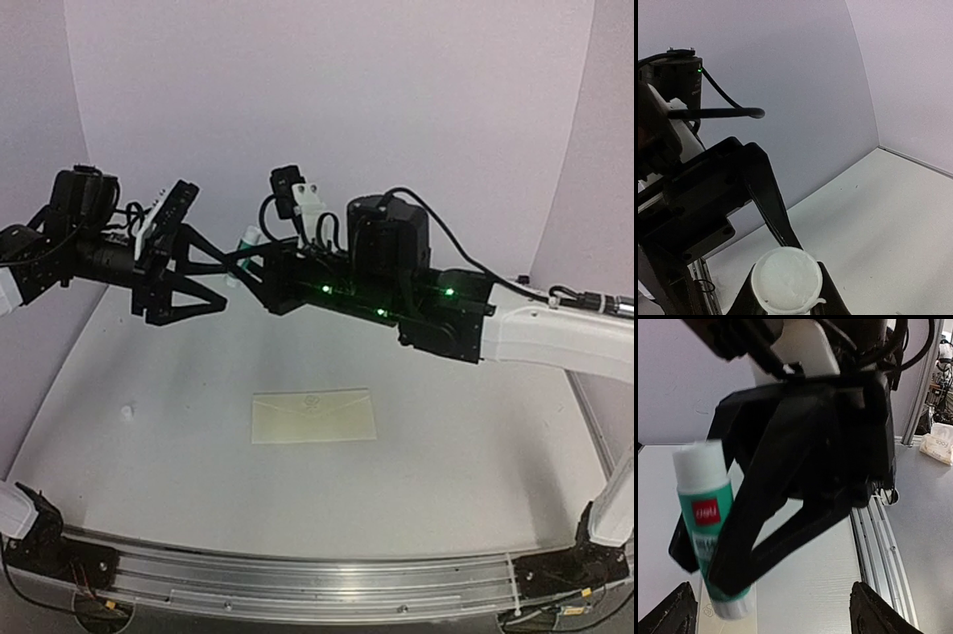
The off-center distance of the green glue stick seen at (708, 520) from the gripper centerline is 0.022 m left.
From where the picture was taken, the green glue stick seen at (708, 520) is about 0.075 m away.
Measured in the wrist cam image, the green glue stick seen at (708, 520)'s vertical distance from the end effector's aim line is 0.041 m up.
